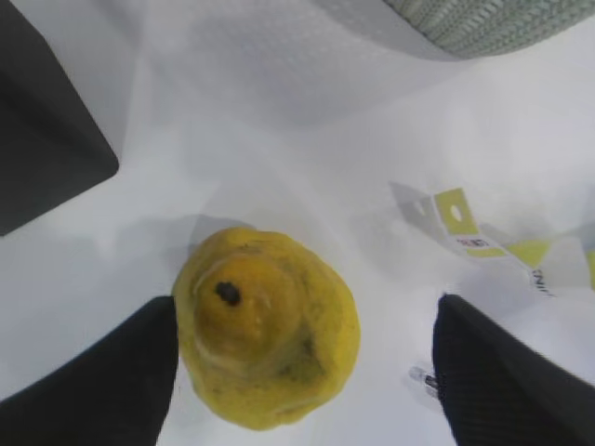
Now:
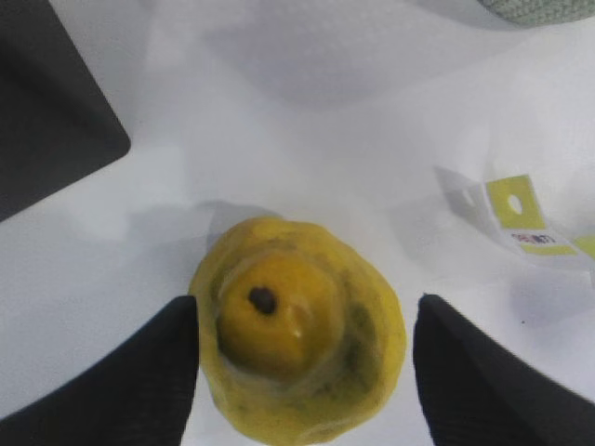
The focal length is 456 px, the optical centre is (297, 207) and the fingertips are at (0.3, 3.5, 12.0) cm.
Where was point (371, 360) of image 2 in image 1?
[327, 347]
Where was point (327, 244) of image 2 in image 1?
[290, 250]
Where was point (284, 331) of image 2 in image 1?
[247, 319]
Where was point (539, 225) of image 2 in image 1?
[474, 230]
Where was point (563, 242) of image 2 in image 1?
[494, 245]
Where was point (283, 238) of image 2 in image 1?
[251, 245]
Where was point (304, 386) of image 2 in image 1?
[267, 368]
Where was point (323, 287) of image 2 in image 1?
[282, 284]
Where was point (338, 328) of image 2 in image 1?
[295, 318]
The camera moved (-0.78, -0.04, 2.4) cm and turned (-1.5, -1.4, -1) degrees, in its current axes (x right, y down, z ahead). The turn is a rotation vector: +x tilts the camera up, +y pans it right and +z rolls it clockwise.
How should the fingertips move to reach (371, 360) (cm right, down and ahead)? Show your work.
Same point in image 1: (327, 347)
Lens distortion: small
With the camera's turn undone = (327, 347) rotated by (1.5, 1.4, 1) degrees = (336, 335)
Parallax in x = 336 - 371 = -35 px
Pixels from centre = 336 - 297 = 39 px
Depth = (focal length * move right - pixels from centre * move ahead) / parallax = (456 * (-0.78) - 39 * 2.4) / (-35) = (-355.68 - 93.6) / (-35) = -449.28 / (-35) = 12.8 cm
Right of the camera = (x - centre x) * depth / focal length = (371 - 297) * 12.8 / 456 = 2.1 cm
Down from the camera = (y - centre y) * depth / focal length = (360 - 207) * 12.8 / 456 = 4.3 cm
Offset = (right, down, depth) - fingertips = (2.1, 4.3, 12.8) - (0.3, 3.5, 12.0) = (1.8, 0.8, 0.8) cm
Between the fingers? maybe
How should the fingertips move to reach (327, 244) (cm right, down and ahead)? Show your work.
Same point in image 1: (290, 250)
Lens distortion: small
With the camera's turn undone = (290, 250) rotated by (1.5, 1.4, 1) degrees = (301, 238)
Parallax in x = 301 - 327 = -26 px
Pixels from centre = 301 - 297 = 4 px
Depth = (focal length * move right - pixels from centre * move ahead) / parallax = (456 * (-0.78) - 4 * 2.4) / (-26) = (-355.68 - 9.6) / (-26) = -365.28 / (-26) = 14.0 cm
Right of the camera = (x - centre x) * depth / focal length = (327 - 297) * 14.0 / 456 = 0.9 cm
Down from the camera = (y - centre y) * depth / focal length = (244 - 207) * 14.0 / 456 = 1.1 cm
Offset = (right, down, depth) - fingertips = (0.9, 1.1, 14.0) - (0.3, 3.5, 12.0) = (0.6, -2.4, 2.0) cm
Between the fingers? no
